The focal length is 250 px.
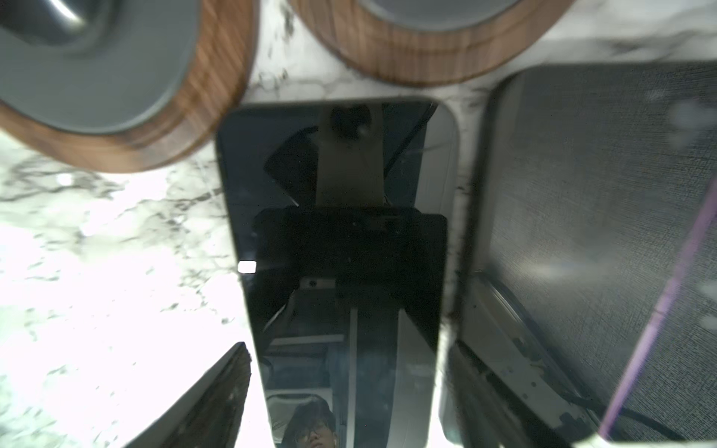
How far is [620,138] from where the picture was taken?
72mm

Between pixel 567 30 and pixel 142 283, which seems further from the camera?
pixel 142 283

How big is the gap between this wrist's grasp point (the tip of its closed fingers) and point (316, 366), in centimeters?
1.3

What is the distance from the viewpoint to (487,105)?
0.253ft

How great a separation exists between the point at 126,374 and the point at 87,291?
0.040m

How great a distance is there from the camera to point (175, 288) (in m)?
0.098

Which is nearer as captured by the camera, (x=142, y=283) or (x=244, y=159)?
(x=244, y=159)

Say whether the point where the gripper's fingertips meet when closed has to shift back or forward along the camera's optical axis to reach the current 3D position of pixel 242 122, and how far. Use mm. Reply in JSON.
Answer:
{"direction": "back", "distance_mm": 21}

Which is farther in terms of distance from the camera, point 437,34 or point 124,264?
point 124,264

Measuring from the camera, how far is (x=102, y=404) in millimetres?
116

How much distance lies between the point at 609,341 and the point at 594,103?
8.4cm

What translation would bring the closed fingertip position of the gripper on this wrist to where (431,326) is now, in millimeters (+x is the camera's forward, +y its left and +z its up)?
(-1, -32, 12)

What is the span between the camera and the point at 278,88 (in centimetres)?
7.7

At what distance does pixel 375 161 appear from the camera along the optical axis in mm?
75

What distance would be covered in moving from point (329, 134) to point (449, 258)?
0.061 meters

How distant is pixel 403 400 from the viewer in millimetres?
104

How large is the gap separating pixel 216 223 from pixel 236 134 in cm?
3.3

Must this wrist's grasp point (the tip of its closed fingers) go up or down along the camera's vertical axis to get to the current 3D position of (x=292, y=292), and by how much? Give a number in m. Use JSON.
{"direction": "up", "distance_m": 0.025}

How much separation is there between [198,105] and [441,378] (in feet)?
0.422

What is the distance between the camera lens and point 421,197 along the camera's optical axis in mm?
78

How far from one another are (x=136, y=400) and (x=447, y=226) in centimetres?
15.5

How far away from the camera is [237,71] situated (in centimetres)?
7.0

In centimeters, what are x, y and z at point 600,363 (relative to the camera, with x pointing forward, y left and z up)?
(9.8, -9.9, -5.5)

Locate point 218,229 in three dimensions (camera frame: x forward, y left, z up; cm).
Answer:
(9.0, 4.7, -0.5)

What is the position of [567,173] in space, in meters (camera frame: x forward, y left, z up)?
(0.075, -0.066, 0.012)
